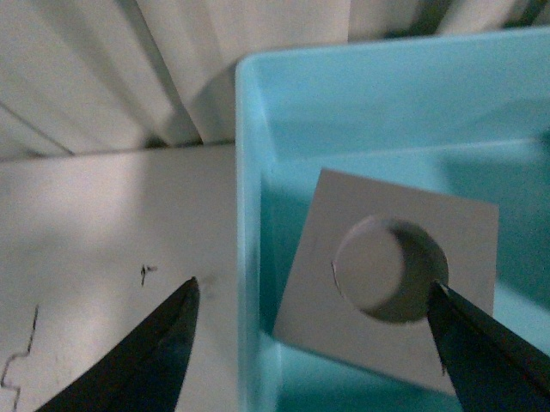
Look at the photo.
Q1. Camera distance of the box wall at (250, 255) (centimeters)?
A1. Looks like 15.6 cm.

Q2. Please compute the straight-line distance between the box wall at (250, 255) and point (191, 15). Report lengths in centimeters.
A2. About 12.3 cm apart.

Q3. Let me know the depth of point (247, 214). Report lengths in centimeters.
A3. Maybe 16.1 cm.

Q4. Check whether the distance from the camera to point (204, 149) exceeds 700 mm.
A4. no

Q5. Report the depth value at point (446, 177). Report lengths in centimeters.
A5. Around 26.8 cm.

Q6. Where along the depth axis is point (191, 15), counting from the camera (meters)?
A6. I'd say 0.171 m.

